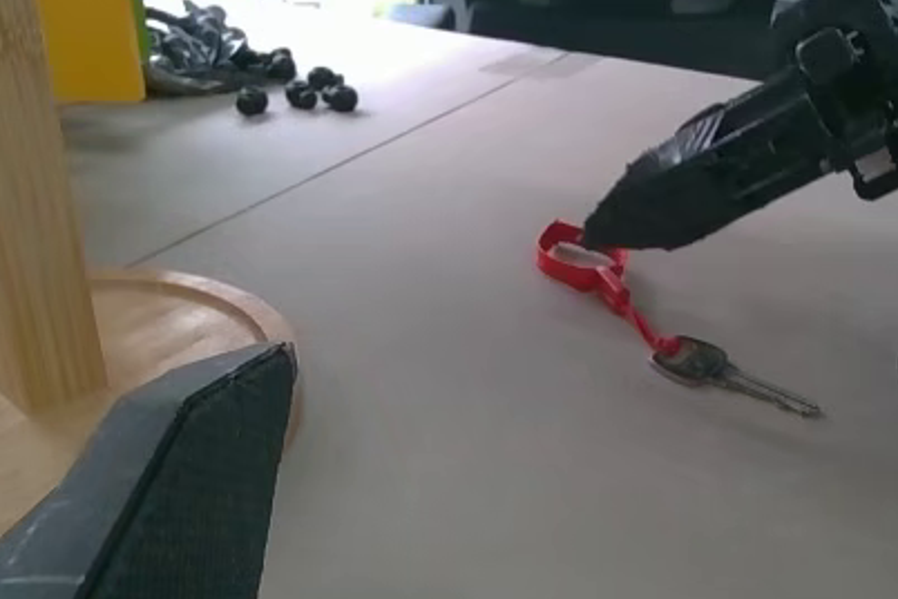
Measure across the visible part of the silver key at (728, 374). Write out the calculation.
True size ≈ 4.6 cm
Edges: (663, 353), (814, 403)
Apparent size = sqrt((814 - 663)^2 + (403 - 353)^2) = 159 px
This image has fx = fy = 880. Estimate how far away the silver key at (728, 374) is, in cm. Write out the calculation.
Depth = focal length * true size / apparent size = 880 * 4.6 / 159 = 25.5 cm
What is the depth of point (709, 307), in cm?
30.5
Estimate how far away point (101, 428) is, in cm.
7.4
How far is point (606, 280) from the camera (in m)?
0.303
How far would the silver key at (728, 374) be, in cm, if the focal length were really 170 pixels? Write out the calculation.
Depth = focal length * true size / apparent size = 170 * 4.6 / 159 = 4.9 cm
